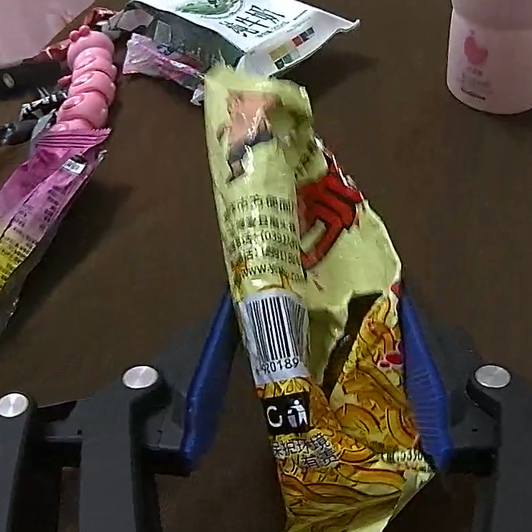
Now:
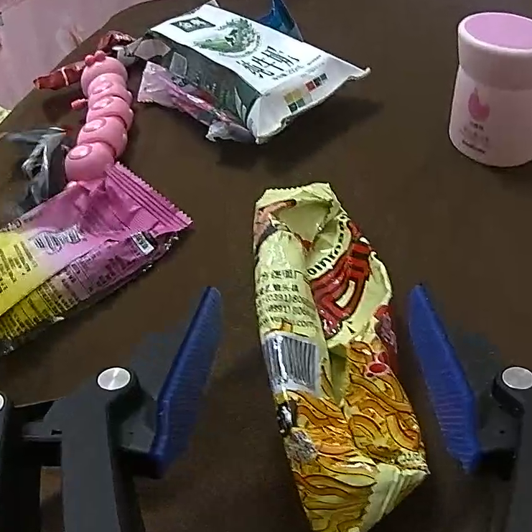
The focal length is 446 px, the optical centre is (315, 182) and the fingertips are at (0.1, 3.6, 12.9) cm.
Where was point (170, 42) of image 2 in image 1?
[152, 10]
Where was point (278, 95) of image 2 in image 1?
[263, 52]
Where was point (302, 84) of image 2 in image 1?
[288, 39]
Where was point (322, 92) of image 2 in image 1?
[309, 47]
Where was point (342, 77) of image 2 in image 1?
[330, 31]
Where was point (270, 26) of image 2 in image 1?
out of view
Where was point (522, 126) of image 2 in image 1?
[523, 69]
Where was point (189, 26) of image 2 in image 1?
out of view
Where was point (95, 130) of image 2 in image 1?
[74, 106]
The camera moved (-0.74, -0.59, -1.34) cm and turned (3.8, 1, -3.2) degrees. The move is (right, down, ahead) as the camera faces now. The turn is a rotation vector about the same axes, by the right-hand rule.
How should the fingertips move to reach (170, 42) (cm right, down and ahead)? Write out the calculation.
Match in image 1: (152, 10)
Lens distortion: too large to triangulate
Depth by eye: about 28.5 cm
Right of the camera: about -10.0 cm
Down from the camera: about -9.7 cm
Offset = (right, down, depth) - fingertips = (-10.0, -9.7, 28.5) - (0.1, 3.6, 12.9) = (-10.1, -13.3, 15.6) cm
Between the fingers? no
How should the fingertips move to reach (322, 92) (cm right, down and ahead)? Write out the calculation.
Match in image 1: (309, 47)
Lens distortion: small
Without the rotation = (309, 47) rotated by (-3.8, -1, 3.2) degrees = (308, 78)
Parallax in x = 308 - 322 = -14 px
Pixels from centre = 308 - 315 = -7 px
Depth = (focal length * move right - pixels from centre * move ahead) / parallax = (446 * (-0.74) - (-7) * (-1.34)) / (-14) = (-330.04 - 9.38) / (-14) = -339.42 / (-14) = 24.2 cm
Right of the camera = (x - centre x) * depth / focal length = (322 - 315) * 24.2 / 446 = 0.4 cm
Down from the camera = (y - centre y) * depth / focal length = (92 - 182) * 24.2 / 446 = -4.9 cm
Offset = (right, down, depth) - fingertips = (0.4, -4.9, 24.2) - (0.1, 3.6, 12.9) = (0.3, -8.5, 11.3) cm
Between the fingers? no
